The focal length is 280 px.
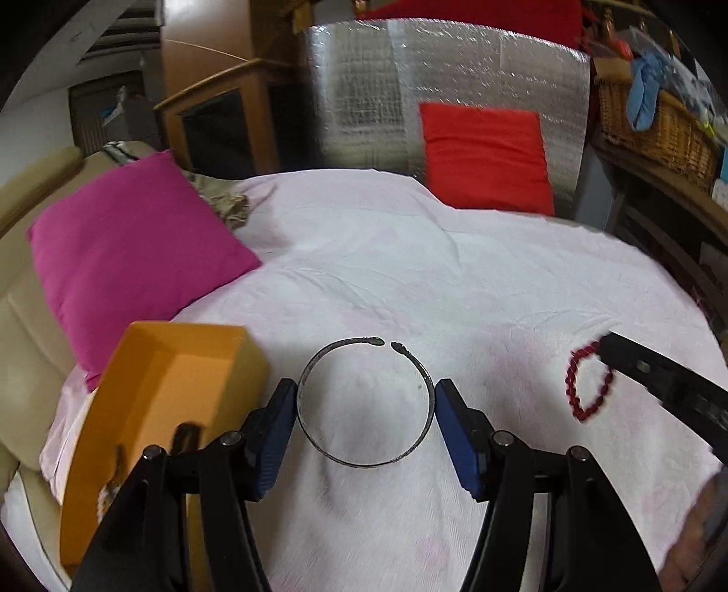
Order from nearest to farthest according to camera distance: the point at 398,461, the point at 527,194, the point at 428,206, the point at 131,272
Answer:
the point at 398,461, the point at 131,272, the point at 428,206, the point at 527,194

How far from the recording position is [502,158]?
660 mm

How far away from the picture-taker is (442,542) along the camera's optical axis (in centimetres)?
15.5

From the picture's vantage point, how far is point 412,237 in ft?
1.589

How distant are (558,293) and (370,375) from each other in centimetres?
30.8

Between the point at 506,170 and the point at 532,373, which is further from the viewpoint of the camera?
the point at 506,170

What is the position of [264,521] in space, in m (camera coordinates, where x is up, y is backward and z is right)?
(-0.176, -0.175, -0.084)

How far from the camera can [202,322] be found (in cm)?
36.9

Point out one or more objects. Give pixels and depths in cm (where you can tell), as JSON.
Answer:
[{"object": "thin open silver bangle", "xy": [314, 369]}, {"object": "silver foil panel", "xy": [400, 91], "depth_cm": 71.7}, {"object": "wicker basket", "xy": [659, 123]}, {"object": "magenta cushion", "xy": [132, 255], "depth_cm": 31.8}, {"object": "orange box", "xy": [168, 382], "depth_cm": 27.9}, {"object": "red cushion", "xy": [487, 154], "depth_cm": 66.9}]

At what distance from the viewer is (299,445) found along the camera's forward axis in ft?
0.746

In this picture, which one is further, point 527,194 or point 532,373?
point 527,194

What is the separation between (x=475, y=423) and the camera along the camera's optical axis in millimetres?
83

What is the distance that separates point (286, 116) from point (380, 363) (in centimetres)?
90.5

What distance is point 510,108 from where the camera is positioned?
661 mm

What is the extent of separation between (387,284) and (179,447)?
0.336 metres

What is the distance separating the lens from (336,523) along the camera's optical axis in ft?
0.572

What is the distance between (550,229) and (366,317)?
0.495 m

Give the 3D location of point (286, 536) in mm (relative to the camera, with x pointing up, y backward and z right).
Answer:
(-181, -166, -62)
